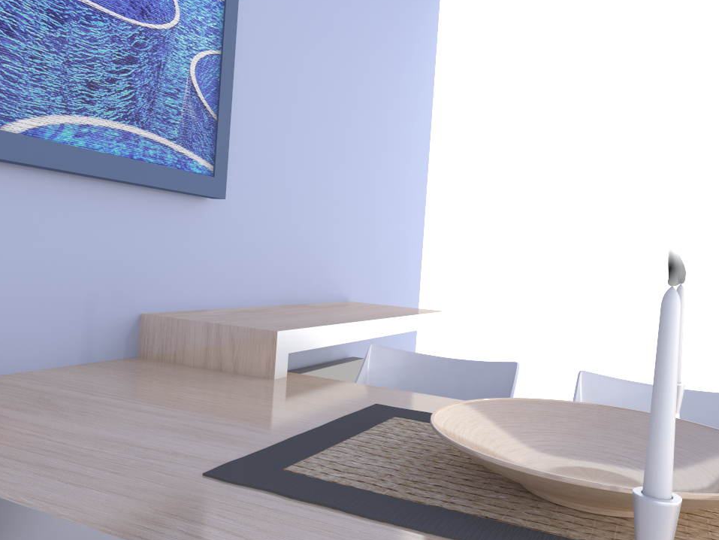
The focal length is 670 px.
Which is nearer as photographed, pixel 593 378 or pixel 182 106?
pixel 593 378

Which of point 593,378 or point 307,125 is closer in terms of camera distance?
point 593,378

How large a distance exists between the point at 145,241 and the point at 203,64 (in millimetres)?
543

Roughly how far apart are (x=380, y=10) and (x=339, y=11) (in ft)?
1.36

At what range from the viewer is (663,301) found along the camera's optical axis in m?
0.60

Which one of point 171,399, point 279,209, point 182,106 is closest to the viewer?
point 171,399

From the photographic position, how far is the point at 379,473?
0.99 m

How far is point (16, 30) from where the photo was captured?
55.4 inches

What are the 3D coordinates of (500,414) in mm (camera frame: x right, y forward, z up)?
(247, 1166, -251)

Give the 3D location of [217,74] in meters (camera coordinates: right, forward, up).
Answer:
(-0.43, 2.00, 0.59)

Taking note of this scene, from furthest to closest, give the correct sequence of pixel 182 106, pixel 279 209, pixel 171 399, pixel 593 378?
pixel 279 209 → pixel 182 106 → pixel 593 378 → pixel 171 399

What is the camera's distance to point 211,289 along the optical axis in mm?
2157

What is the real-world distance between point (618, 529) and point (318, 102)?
2149mm

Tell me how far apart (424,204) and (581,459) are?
2.82m

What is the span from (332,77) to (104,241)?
1368 mm

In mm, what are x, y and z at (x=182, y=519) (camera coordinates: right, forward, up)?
(-207, 779, -291)

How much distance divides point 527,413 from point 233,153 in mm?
1404

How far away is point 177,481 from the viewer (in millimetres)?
903

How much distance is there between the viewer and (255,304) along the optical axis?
2384 mm

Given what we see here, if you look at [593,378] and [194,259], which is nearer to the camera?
[593,378]

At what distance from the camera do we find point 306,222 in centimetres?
266

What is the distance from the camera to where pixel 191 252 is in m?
2.06

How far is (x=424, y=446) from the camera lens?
1.16 metres
